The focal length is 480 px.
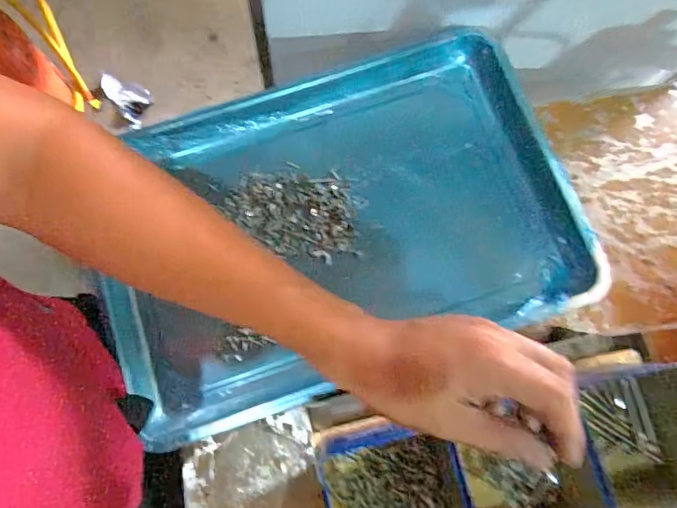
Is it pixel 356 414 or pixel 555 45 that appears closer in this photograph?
pixel 356 414

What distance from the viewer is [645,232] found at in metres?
0.656

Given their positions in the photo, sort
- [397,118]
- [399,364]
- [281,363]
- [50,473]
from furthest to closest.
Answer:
1. [397,118]
2. [281,363]
3. [50,473]
4. [399,364]

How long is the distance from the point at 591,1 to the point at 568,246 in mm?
303

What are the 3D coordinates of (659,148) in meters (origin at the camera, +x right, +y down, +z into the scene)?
(0.443, -0.146, 0.684)

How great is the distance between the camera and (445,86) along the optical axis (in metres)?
0.669

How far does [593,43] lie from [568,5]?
9.4cm

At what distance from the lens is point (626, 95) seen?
698 millimetres

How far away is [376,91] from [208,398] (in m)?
0.467

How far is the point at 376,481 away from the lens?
46.8cm

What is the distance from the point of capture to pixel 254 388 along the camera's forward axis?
0.584m

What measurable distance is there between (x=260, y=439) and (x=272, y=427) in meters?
0.022

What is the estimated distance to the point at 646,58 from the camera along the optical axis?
70.1 centimetres

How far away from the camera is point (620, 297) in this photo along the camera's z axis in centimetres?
63.5

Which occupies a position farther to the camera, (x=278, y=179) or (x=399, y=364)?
(x=278, y=179)

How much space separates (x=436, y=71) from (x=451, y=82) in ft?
0.086

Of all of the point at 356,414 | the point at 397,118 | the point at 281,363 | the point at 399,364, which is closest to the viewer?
the point at 399,364

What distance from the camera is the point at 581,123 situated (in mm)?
682

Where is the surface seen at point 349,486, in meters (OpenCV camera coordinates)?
(0.009, 0.229, 0.469)

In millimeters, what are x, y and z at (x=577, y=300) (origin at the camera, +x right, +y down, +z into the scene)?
(276, 54, 569)

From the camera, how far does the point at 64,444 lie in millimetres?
355

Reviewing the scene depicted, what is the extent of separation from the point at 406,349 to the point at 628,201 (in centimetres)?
52.8
